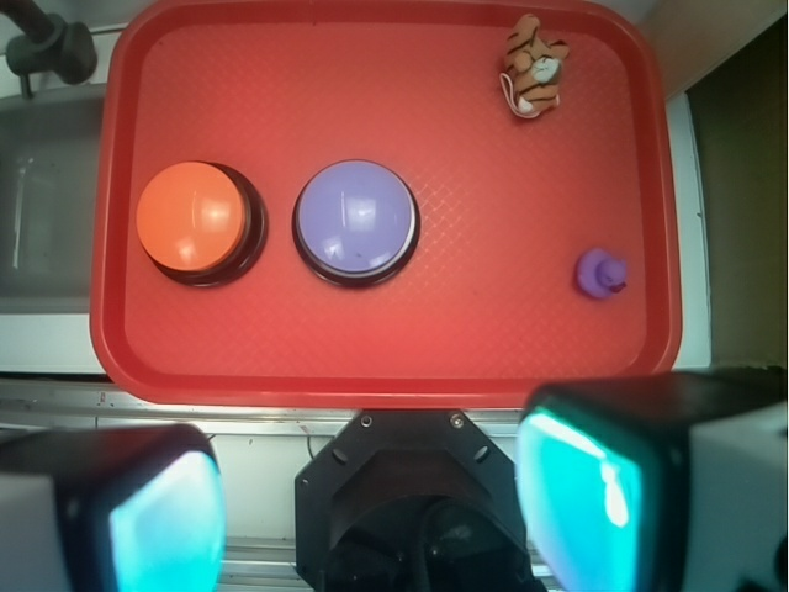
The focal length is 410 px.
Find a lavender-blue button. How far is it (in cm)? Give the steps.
Location: (354, 218)
Edges: (294, 221), (417, 221)
Apparent span = 417 - 294 = 123 px
Real span ≈ 8.0 cm
Distance from the camera = focal length · real span / apparent span = 410 · 8.0 / 123 = 26.7 cm
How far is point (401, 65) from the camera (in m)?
0.30
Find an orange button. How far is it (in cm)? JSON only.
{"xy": [191, 218], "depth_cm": 25.1}
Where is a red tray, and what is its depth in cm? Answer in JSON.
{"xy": [369, 358], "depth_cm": 28.5}
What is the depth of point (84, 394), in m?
0.28
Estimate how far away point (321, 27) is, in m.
0.30
